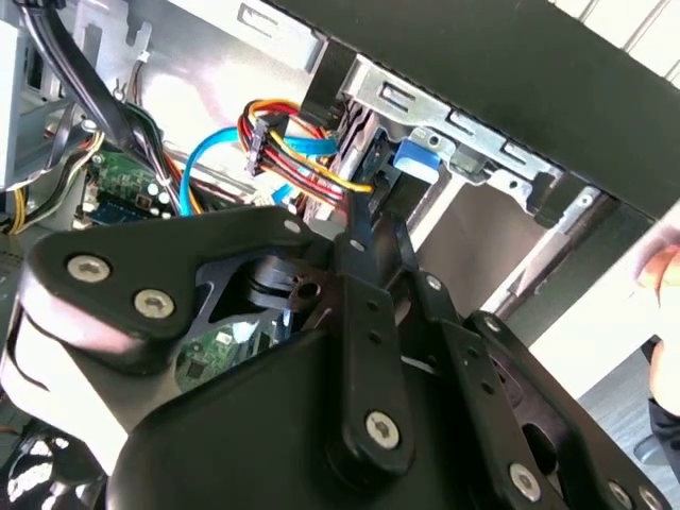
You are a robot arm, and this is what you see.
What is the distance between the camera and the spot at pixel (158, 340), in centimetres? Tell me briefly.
The scene depth at the spot at pixel (158, 340) is 6.6cm.

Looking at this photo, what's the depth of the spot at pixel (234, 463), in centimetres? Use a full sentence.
The distance between the camera and the spot at pixel (234, 463) comes out to 5.7cm.

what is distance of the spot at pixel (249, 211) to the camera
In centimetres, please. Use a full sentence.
From the lens, the spot at pixel (249, 211) is about 10.7cm away.

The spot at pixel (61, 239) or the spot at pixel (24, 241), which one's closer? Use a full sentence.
Of the spot at pixel (24, 241) and the spot at pixel (61, 239), the shallower in depth is the spot at pixel (61, 239).

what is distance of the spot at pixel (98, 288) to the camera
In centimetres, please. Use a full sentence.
The camera is separated from the spot at pixel (98, 288) by 6.7cm.

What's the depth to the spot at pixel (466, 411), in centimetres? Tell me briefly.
The scene depth at the spot at pixel (466, 411) is 7.7cm.

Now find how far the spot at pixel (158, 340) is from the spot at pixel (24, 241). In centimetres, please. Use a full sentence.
The straight-line distance between the spot at pixel (24, 241) and the spot at pixel (158, 340) is 33.7cm.

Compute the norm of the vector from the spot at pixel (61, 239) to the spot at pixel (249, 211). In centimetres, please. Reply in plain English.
Straight-line distance, the spot at pixel (61, 239) to the spot at pixel (249, 211): 4.4cm.

